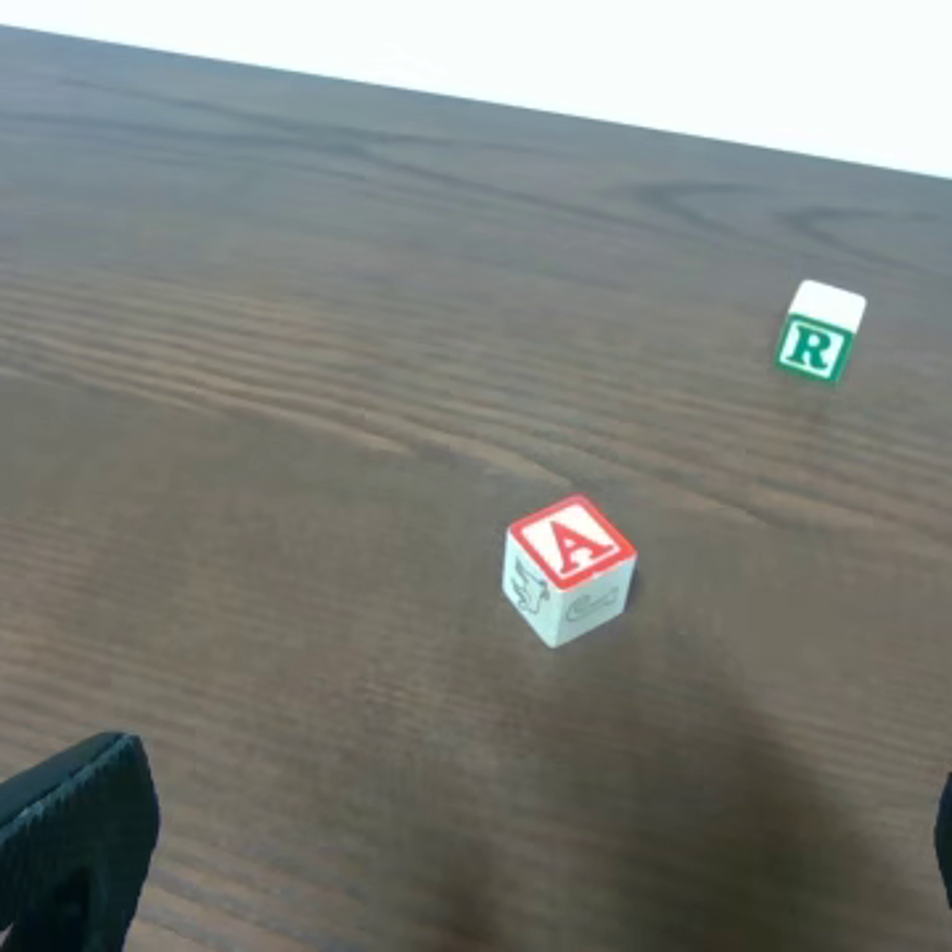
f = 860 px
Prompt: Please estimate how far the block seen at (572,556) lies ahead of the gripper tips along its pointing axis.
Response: 153 millimeters from the fingertips.

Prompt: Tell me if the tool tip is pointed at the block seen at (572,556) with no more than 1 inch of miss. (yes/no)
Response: No.

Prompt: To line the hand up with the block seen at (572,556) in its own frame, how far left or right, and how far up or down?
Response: Shift 10 millimeters right and 64 millimeters down.

